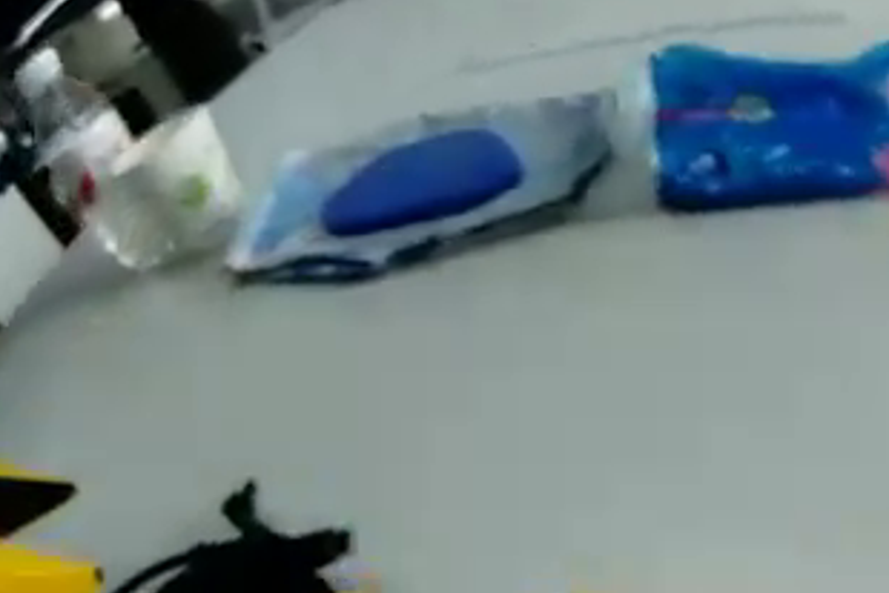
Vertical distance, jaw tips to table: 2.2 centimeters
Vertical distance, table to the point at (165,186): 5.8 centimeters
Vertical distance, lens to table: 14.6 centimeters
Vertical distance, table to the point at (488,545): 0.0 centimeters
